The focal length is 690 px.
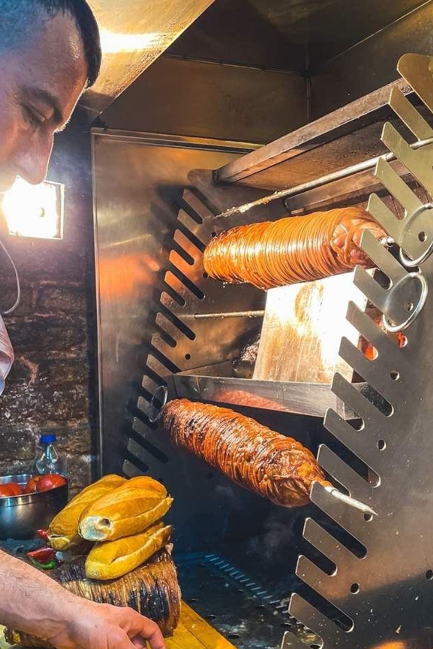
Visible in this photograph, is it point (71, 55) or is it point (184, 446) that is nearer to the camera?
point (71, 55)

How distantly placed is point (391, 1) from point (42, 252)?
1.99 m

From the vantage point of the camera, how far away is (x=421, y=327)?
1879 millimetres

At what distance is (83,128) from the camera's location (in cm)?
346

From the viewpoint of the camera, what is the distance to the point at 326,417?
1774 millimetres

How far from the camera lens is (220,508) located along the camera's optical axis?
358 cm

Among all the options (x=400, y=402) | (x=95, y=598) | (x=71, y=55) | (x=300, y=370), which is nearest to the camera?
(x=71, y=55)

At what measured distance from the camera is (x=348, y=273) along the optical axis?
8.30 ft

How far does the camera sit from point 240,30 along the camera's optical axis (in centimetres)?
357

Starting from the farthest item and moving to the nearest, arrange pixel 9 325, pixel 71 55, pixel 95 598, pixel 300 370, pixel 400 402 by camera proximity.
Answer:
pixel 9 325
pixel 300 370
pixel 95 598
pixel 400 402
pixel 71 55

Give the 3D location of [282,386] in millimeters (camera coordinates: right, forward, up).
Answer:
(229, 2369, -218)

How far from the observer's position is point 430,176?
1902 mm

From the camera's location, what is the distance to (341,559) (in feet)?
5.78

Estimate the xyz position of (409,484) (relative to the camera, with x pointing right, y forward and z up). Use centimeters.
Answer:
(53, 185, -44)

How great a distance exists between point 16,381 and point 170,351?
2.52 ft

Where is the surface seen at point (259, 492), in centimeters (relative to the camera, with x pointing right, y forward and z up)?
(15, 244, -61)

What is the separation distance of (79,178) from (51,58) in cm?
207

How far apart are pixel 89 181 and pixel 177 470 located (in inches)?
59.8

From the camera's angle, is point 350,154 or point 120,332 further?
point 120,332

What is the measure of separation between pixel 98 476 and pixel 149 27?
2.11 metres

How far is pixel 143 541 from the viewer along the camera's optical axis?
2363mm

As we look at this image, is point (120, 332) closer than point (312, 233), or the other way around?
point (312, 233)

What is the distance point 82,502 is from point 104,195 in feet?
5.23
